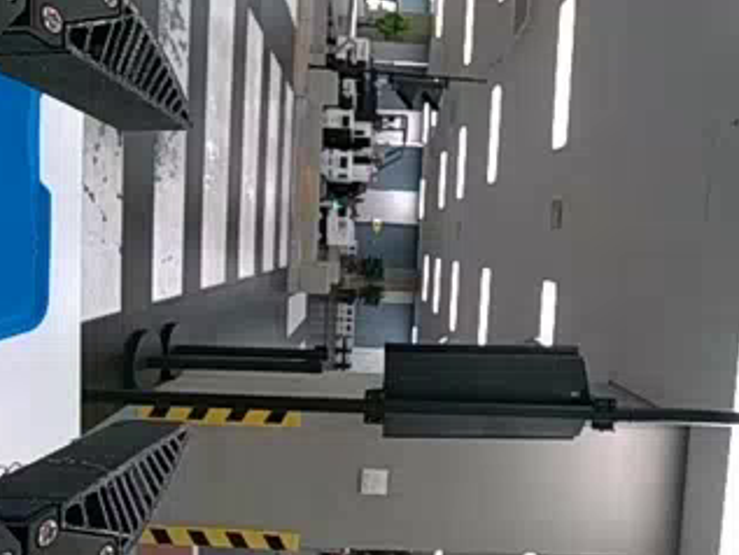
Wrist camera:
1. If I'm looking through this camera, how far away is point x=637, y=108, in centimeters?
Approximately 311.2cm.
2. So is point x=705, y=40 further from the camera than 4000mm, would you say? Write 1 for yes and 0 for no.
0
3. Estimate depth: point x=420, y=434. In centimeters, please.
Approximately 180.4cm.
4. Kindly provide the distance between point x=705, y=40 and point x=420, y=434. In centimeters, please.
Approximately 239.1cm.
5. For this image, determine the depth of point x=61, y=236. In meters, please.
Approximately 0.567m.
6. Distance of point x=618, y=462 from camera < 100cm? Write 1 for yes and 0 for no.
0
